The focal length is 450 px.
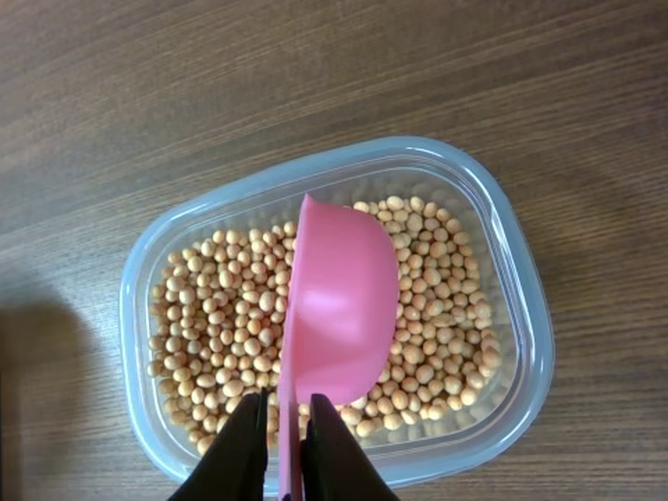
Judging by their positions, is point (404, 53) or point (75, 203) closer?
point (404, 53)

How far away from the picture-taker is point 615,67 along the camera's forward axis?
0.223 m

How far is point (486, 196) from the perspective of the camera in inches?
6.13

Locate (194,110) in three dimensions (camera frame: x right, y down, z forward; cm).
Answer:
(-9.1, -9.1, 28.4)

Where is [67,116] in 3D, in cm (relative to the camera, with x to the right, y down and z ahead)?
(-19.8, -10.0, 31.5)

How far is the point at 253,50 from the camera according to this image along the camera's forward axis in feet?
0.917

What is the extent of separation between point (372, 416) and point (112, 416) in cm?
17.2

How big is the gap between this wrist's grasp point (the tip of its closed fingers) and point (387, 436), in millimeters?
87

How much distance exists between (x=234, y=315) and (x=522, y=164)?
15.4cm

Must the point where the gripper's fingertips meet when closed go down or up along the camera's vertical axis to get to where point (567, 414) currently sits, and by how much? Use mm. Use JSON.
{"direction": "down", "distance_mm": 35}

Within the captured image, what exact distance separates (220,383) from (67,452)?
0.157 metres

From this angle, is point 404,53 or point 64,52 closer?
point 404,53

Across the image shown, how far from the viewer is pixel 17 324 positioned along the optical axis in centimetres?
29.3

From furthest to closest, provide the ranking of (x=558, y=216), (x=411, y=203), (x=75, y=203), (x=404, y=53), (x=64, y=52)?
1. (x=64, y=52)
2. (x=75, y=203)
3. (x=404, y=53)
4. (x=558, y=216)
5. (x=411, y=203)

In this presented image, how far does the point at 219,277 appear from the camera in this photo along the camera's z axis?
0.199m

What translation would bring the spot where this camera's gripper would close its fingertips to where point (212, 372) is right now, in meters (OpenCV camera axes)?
(-0.043, 0.018, 0.097)

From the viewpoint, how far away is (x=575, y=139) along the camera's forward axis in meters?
0.222

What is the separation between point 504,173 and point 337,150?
0.096 metres

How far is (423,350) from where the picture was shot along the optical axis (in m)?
0.187

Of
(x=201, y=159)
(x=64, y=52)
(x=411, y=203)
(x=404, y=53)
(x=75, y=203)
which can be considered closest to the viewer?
(x=411, y=203)

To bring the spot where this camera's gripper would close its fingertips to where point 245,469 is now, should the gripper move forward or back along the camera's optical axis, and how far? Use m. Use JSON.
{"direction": "back", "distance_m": 0.033}

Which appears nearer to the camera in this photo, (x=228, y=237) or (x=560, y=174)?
(x=228, y=237)

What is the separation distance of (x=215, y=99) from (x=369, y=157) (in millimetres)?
154

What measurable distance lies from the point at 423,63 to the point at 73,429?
0.301 metres

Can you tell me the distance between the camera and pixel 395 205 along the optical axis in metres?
0.196

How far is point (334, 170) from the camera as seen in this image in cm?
17.6

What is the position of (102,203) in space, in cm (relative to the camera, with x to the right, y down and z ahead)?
(-15.8, -3.2, 29.1)
